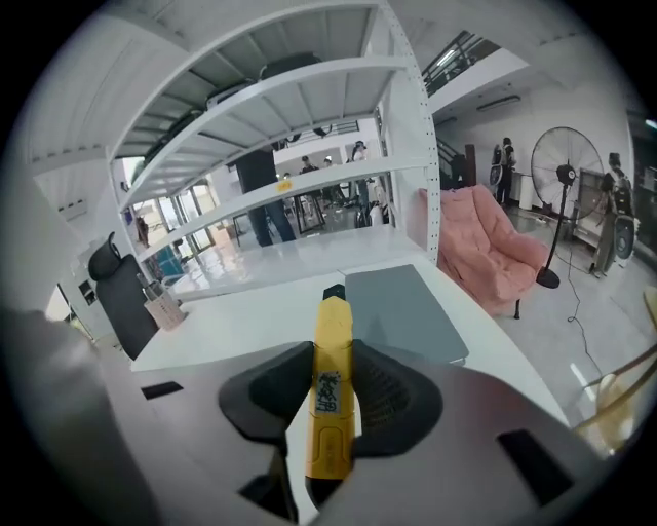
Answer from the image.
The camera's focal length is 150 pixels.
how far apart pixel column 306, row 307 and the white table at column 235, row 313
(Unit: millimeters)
191 mm
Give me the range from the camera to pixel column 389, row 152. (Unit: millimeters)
945 mm
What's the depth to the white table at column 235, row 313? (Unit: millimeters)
345 mm
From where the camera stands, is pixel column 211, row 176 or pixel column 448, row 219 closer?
pixel column 448, row 219
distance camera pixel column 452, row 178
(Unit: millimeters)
3453 mm
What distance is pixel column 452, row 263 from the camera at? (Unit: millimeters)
801 mm
